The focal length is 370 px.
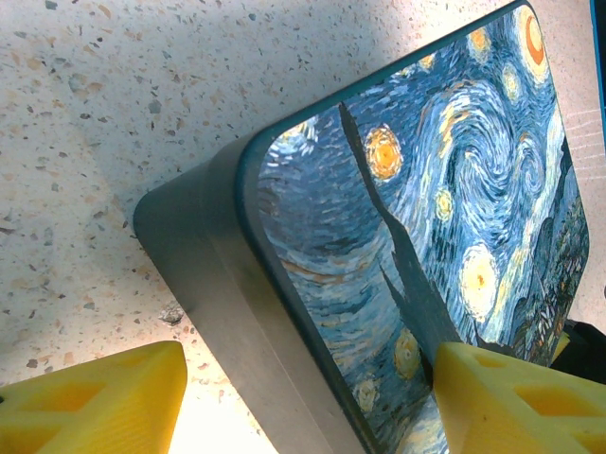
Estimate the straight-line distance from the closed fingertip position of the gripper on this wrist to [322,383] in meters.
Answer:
0.022

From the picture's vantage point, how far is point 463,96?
10.8 centimetres

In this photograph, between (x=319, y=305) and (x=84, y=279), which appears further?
(x=84, y=279)

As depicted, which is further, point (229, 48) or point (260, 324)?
point (229, 48)

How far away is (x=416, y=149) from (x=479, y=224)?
0.036 metres

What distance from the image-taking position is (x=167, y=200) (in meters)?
0.093

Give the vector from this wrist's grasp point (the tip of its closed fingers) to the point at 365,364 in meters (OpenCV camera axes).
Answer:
(0.011, -0.006, -0.018)

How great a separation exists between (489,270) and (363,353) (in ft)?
0.195

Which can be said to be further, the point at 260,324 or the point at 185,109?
the point at 185,109

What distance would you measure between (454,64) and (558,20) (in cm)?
45.7

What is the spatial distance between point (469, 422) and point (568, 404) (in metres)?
0.018

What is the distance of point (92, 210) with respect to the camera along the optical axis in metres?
0.113

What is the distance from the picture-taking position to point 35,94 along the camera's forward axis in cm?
10.5

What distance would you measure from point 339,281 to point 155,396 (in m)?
0.046

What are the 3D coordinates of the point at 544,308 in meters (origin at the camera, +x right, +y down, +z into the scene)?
(0.093, 0.032, 0.140)

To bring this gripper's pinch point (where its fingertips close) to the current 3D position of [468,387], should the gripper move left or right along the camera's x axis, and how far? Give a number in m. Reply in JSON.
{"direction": "right", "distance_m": 0.033}

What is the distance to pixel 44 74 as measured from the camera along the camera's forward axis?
0.107m

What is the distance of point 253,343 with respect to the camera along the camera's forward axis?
8.9cm

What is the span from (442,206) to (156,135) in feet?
0.315

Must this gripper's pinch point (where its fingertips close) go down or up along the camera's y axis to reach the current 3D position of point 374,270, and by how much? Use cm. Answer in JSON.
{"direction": "up", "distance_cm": 2.5}

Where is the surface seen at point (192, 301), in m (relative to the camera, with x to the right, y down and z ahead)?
(-0.033, 0.022, 0.109)

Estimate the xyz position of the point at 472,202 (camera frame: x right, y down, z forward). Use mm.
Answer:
(50, -7, 108)

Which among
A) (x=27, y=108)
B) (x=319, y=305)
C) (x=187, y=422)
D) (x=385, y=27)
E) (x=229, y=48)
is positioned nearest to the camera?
(x=319, y=305)

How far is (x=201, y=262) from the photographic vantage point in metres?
0.085

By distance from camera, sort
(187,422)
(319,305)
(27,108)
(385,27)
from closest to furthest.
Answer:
(319,305)
(27,108)
(187,422)
(385,27)

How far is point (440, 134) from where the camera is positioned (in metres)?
0.099

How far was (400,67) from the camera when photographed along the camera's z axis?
89 mm
